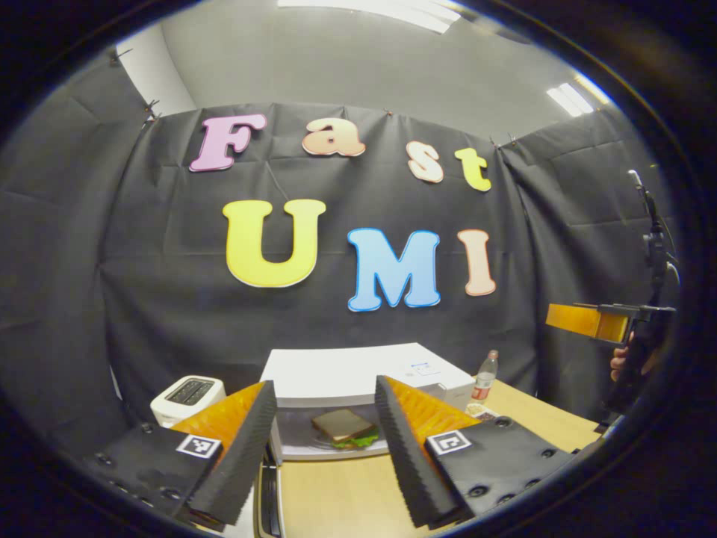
1. From the camera, how far is the spot near (358, 373) in cm? A rough figure will do. Write numbers in words.
Forty-five centimetres
2. How much distance separates the camera from the sandwich near (345, 429) in cm? A rough figure will do. Write numbers in words.
Forty-five centimetres
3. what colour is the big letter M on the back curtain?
Blue
4. Q: distance between the spot near (358, 373) and the sandwich near (345, 429) in cm? A rough figure will do. Write numbers in words.
Nineteen centimetres
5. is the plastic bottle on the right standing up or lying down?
It's standing upright.
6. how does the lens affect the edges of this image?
It's a fisheye view, with strong distortion and dark, vignetted corners.
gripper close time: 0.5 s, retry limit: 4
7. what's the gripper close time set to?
0.5 s
8. Tell me the distance from the viewpoint to the spot at (300, 127). Report lengths in cm. A rough figure will do. Write numbers in words.
Eighty-one centimetres
